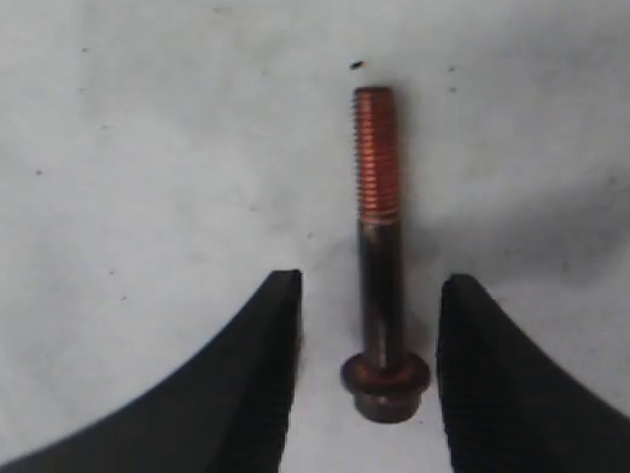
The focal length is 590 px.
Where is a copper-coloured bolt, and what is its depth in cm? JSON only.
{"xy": [379, 244], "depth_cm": 13.5}
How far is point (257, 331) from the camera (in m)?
0.091
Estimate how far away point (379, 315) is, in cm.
13.7
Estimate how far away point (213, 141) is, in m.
0.144
